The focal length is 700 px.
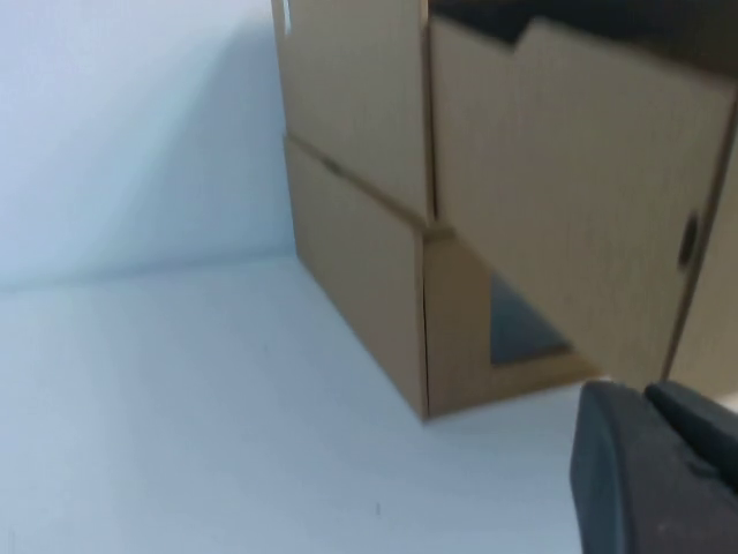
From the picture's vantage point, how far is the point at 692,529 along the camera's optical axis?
7.4cm

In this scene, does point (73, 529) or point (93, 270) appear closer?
point (73, 529)

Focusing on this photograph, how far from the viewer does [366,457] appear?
1.396 ft

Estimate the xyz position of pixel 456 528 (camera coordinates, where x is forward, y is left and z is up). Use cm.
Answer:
(36.8, -5.0, -12.7)

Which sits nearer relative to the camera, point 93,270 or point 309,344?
point 309,344

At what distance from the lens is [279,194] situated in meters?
0.72

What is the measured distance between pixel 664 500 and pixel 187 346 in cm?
52.0

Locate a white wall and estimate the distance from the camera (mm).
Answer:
(127, 126), 651 mm

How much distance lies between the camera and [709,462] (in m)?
0.09

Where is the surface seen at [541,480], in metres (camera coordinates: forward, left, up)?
(0.399, -0.102, -0.111)

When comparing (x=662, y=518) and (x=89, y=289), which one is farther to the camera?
(x=89, y=289)

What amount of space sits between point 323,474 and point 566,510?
0.14 m

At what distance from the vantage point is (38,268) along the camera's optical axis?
2.258 ft

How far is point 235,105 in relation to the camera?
66.8 centimetres

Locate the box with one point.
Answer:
[356,266]

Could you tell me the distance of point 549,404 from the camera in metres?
0.47

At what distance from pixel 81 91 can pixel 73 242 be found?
14.7 cm

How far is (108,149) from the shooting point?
656 mm

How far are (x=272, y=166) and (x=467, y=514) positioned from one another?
43.2cm
